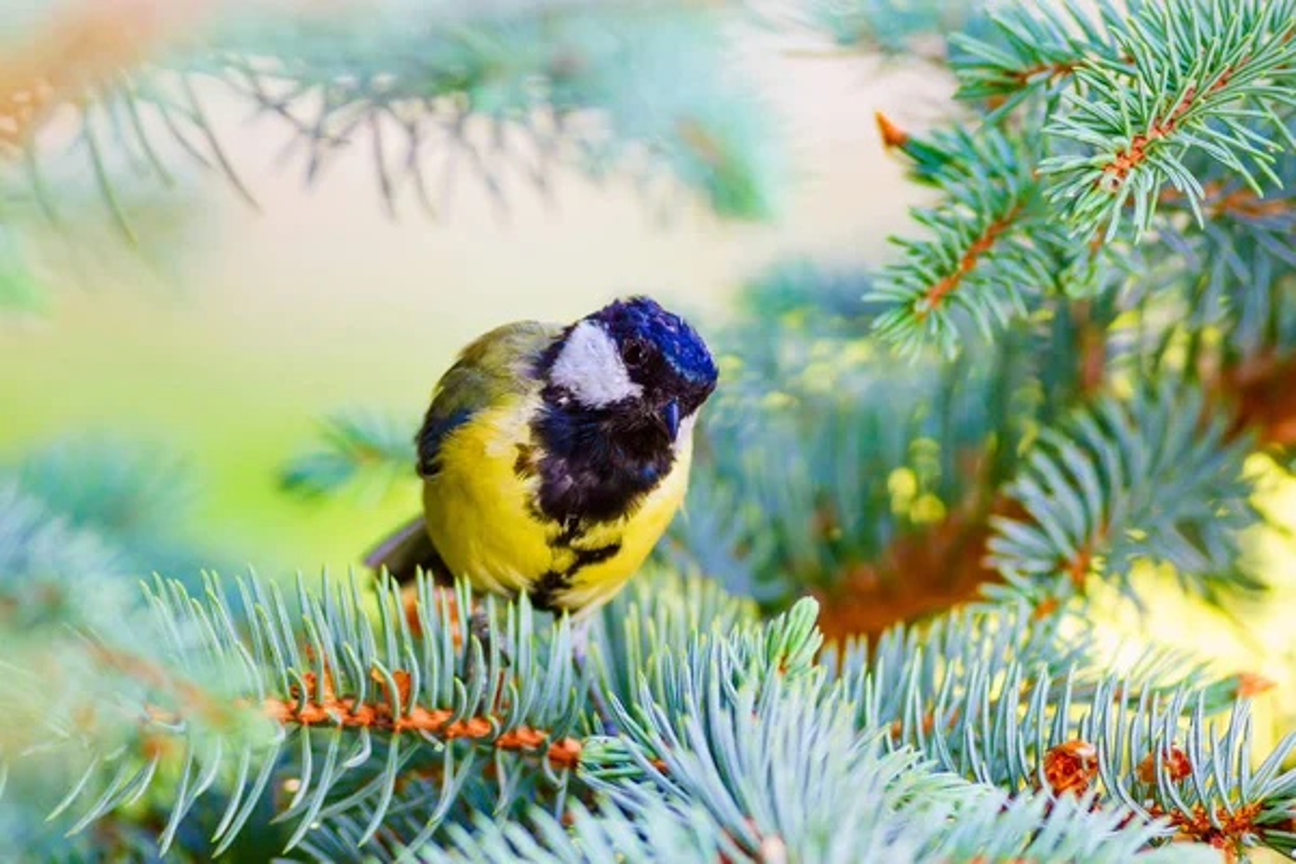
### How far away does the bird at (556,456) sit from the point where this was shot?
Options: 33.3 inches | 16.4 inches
16.4 inches

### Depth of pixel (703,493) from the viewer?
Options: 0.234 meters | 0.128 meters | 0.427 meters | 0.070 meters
0.427 meters

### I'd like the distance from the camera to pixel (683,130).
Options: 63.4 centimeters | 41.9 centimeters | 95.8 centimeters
41.9 centimeters

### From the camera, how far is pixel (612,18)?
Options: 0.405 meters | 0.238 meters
0.405 meters

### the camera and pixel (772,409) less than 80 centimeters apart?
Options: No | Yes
Yes

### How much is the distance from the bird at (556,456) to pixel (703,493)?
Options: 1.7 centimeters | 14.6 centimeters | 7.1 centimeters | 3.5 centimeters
3.5 centimeters

